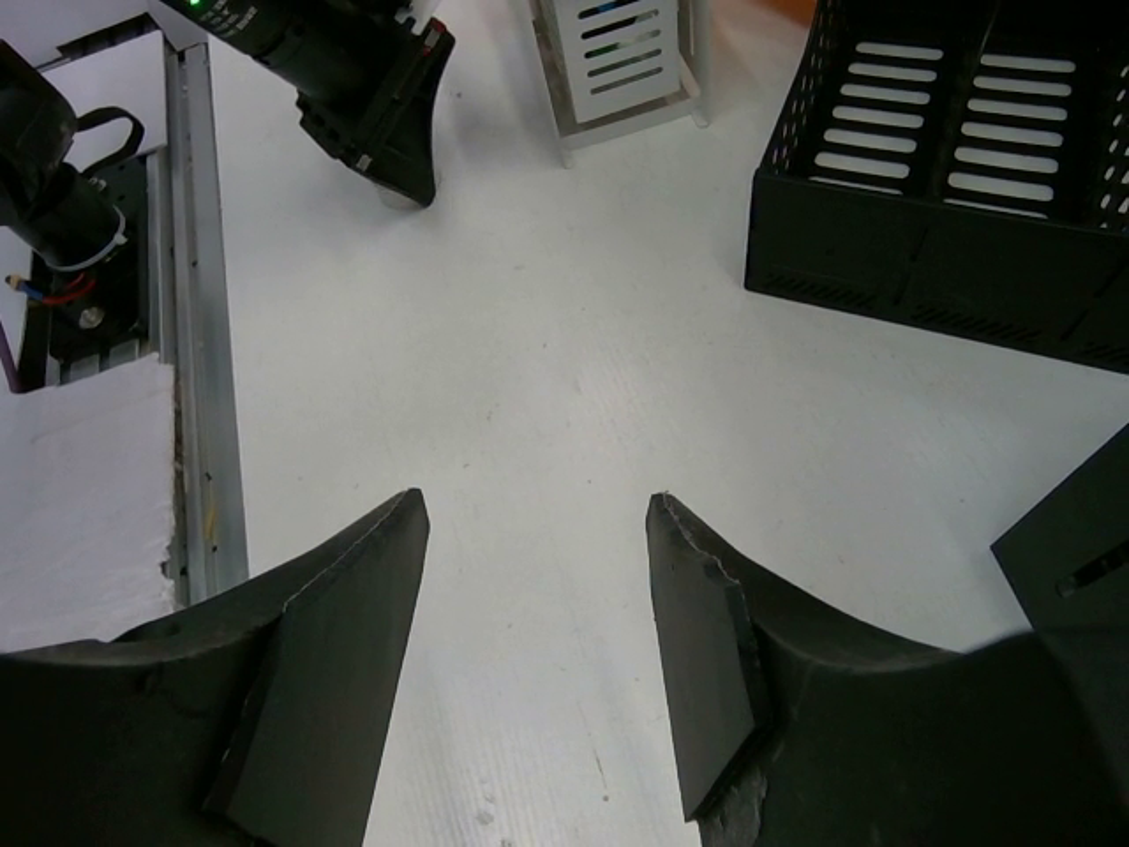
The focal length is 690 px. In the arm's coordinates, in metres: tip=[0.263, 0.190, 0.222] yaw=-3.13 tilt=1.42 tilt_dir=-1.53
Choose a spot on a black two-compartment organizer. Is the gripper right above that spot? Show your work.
Black two-compartment organizer: at (942, 180)
Going straight down, the gripper lands at: (611, 689)
Error right in the picture ≈ 0.216 m
Error up in the picture ≈ 0.296 m
Picture right, in the arm's axes = (cos(yaw), sin(yaw)) = (cos(-3.13), sin(-3.13)) = (-1.000, -0.012)
Picture up, in the arm's axes = (-sin(yaw), cos(yaw)) = (0.012, -1.000)
Move = error right × picture right + error up × picture up = 0.216 × (-1.000, -0.012) + 0.296 × (0.012, -1.000) = (-0.212, -0.299) m
Goal = tip + move = (0.263, 0.190) + (-0.212, -0.299) = (0.051, -0.109) m
Distance to move = √((-0.212)² + (-0.299)²) = 0.367 m
Lined up (within 0.02 m)? 0.367 ≥ 0.02, so no
